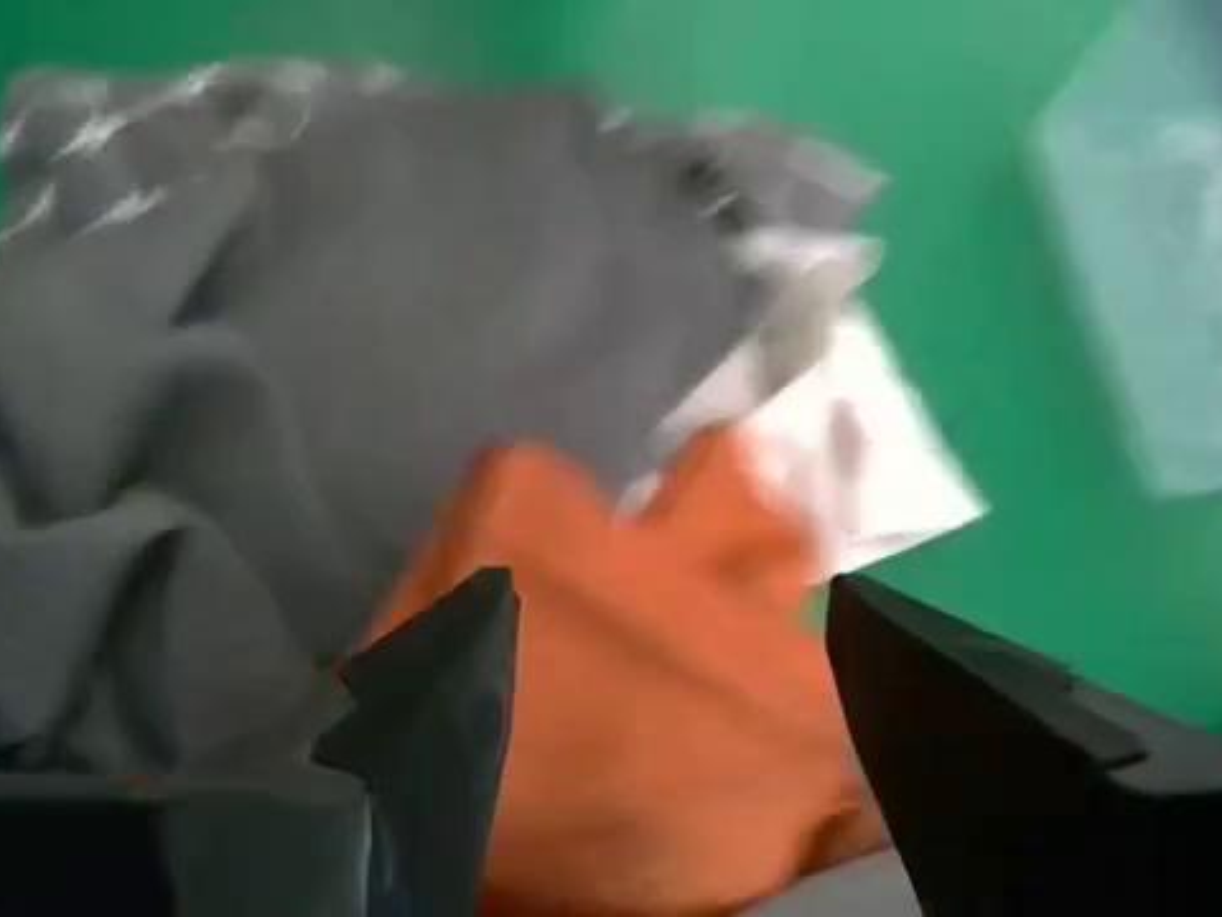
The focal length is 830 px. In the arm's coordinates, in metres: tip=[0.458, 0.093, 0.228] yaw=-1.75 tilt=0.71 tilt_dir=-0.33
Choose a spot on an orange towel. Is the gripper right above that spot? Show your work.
Orange towel: pixel (622, 635)
Going straight down, the gripper lands at: (617, 656)
Gap right in the picture ≈ 0.000 m
Gap up in the picture ≈ 0.004 m
Picture right, in the arm's axes = (cos(yaw), sin(yaw)) = (cos(-1.75), sin(-1.75)) = (-0.178, -0.984)
Picture up, in the arm's axes = (-sin(yaw), cos(yaw)) = (0.984, -0.178)
Move = gap right × picture right + gap up × picture up = 0.000 × (-0.178, -0.984) + 0.004 × (0.984, -0.178) = (0.004, -0.001) m
Goal = tip + move = (0.458, 0.093) + (0.004, -0.001) = (0.462, 0.092) m
Distance to move = √(0.004² + (-0.001)²) = 0.004 m
Lined up (within 0.02 m)? 0.004 < 0.02, so yes
